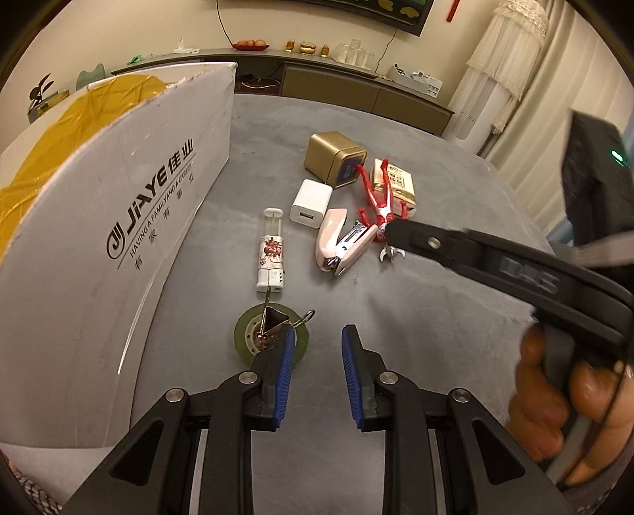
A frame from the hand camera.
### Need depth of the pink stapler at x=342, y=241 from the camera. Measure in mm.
Looks like 193mm.

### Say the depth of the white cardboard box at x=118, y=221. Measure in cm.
8.8cm from the camera.

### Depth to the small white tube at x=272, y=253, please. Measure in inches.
The small white tube at x=272, y=253 sits about 7.3in away.

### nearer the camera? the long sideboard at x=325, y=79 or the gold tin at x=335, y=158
The gold tin, I think.

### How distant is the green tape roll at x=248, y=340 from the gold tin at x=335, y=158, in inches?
7.7in or so.

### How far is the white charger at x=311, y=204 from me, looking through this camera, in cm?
The depth is 21.3cm.

